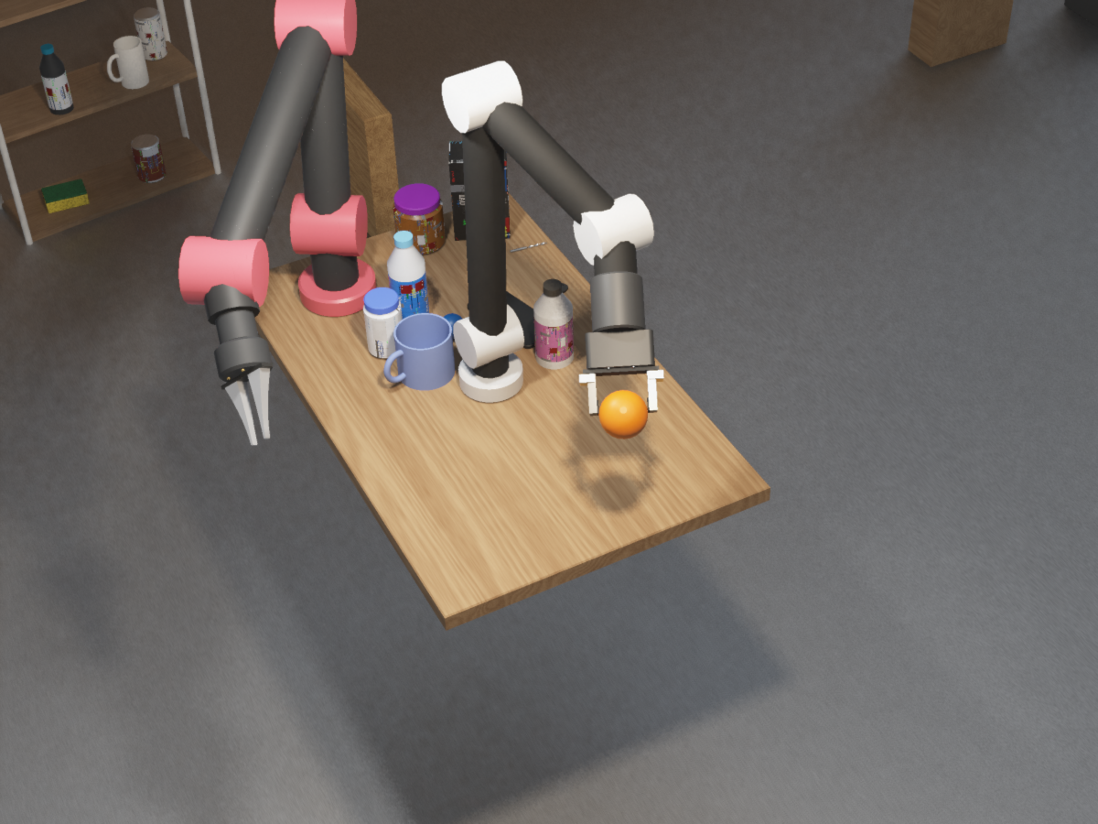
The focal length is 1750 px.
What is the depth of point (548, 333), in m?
2.754
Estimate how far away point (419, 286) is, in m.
2.833
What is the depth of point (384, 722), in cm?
328.9
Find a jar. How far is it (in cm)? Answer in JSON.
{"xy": [420, 216], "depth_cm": 298.2}
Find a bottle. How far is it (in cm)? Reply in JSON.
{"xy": [408, 276], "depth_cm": 280.9}
